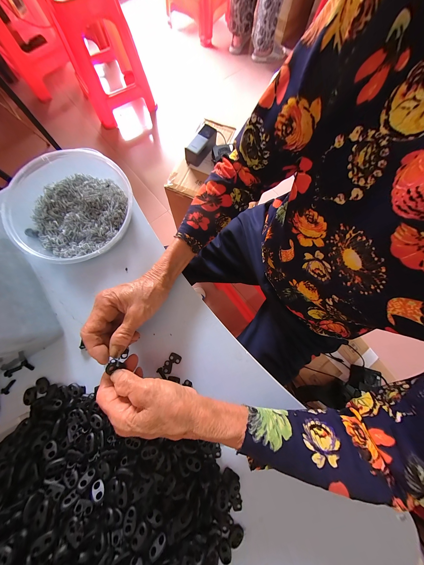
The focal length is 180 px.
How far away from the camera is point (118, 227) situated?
1.019 ft

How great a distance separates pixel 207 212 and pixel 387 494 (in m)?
0.379

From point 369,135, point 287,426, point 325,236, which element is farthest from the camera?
point 325,236

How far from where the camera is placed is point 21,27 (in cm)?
110.9

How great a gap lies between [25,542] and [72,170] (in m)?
0.474

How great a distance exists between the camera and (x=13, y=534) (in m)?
0.184

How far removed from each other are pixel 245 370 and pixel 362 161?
0.951 feet

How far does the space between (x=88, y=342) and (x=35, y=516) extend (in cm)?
18.0

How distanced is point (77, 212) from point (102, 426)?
1.072ft

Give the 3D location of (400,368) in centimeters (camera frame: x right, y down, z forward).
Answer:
(64.6, 29.6, 62.5)

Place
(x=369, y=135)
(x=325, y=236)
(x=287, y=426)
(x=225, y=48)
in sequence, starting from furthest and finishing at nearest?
1. (x=225, y=48)
2. (x=325, y=236)
3. (x=287, y=426)
4. (x=369, y=135)

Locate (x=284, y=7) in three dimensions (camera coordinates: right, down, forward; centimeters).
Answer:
(47.2, -177.6, 118.0)

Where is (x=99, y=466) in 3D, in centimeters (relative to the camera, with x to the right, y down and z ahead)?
(-13.8, 22.5, 22.3)

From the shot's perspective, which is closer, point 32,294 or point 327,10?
point 327,10

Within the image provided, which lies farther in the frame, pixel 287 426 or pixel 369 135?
pixel 287 426

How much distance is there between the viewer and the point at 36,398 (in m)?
0.262

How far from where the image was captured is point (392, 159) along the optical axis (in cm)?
15.8

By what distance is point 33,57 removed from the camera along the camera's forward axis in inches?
43.35

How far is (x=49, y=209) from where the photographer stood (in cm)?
30.6

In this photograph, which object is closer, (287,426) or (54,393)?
(287,426)

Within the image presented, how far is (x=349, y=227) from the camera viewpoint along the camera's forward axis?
0.705 feet

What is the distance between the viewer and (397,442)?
18.0 centimetres

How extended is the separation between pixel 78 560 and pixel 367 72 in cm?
51.9
